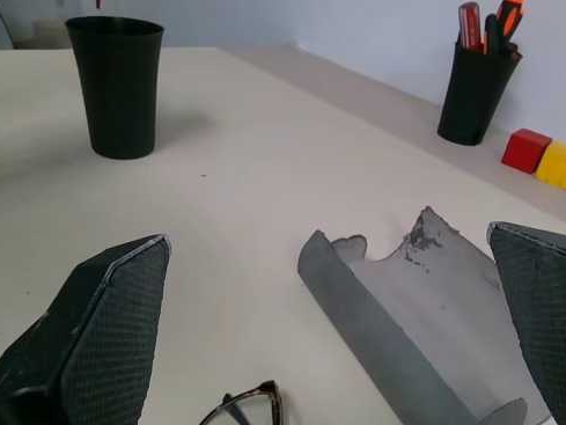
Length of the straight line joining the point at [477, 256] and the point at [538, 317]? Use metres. ~0.230 m
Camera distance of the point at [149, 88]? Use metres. ~0.420 m
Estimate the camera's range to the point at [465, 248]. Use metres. ~0.306 m
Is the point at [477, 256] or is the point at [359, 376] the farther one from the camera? the point at [477, 256]
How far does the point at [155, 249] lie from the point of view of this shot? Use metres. ~0.089 m
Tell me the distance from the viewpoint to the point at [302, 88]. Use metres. ~0.715 m
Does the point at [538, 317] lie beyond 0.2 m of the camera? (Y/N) N
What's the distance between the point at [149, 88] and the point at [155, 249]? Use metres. ~0.365 m
